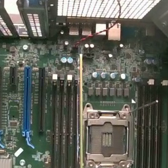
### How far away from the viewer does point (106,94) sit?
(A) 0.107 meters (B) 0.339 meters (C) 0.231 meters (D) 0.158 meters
(B) 0.339 meters

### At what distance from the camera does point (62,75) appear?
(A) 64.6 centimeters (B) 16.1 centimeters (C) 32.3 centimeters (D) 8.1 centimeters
(C) 32.3 centimeters

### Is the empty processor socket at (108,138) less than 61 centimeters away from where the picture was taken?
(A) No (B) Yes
(B) Yes

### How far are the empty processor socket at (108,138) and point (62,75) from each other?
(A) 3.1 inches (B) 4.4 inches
(B) 4.4 inches

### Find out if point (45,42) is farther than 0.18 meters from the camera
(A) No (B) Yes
(B) Yes

